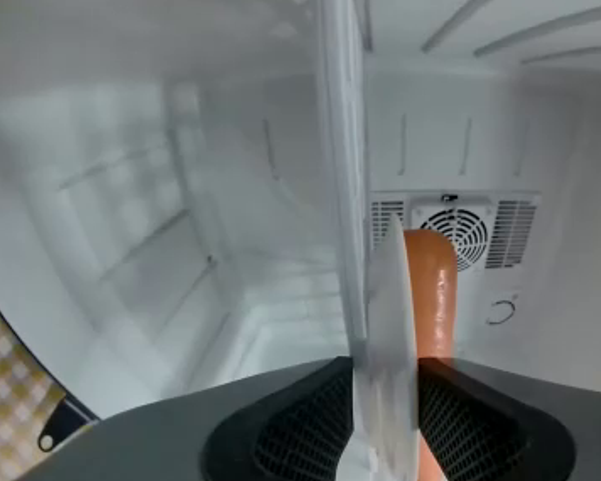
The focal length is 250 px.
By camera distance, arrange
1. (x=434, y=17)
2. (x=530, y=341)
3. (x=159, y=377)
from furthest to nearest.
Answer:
(x=530, y=341) → (x=159, y=377) → (x=434, y=17)

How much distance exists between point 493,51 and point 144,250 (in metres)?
0.284

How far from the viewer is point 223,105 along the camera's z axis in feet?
0.735

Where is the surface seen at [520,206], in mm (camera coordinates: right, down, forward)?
(220, -35, 194)

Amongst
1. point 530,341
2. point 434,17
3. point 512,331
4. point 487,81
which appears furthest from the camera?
point 512,331

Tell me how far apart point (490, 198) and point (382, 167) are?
0.115 meters

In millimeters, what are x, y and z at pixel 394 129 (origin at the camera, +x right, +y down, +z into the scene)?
(76, -97, 197)

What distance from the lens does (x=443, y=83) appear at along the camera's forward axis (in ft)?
0.545

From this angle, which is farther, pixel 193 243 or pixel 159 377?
pixel 193 243

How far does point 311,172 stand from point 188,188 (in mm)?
117

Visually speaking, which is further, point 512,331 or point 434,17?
point 512,331

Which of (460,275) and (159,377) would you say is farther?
(460,275)

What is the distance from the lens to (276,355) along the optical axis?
1.173 ft

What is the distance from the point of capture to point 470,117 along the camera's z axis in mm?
172

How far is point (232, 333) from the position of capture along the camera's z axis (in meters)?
0.308

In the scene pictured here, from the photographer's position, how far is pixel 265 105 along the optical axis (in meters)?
0.216

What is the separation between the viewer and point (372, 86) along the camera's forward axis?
184 mm

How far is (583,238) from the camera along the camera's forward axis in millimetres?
149

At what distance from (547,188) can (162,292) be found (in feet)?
1.234

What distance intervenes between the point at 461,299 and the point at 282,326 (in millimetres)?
243

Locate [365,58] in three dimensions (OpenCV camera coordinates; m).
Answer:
(0.041, -0.139, 0.164)

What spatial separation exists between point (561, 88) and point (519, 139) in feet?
0.214

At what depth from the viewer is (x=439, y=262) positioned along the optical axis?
0.113m
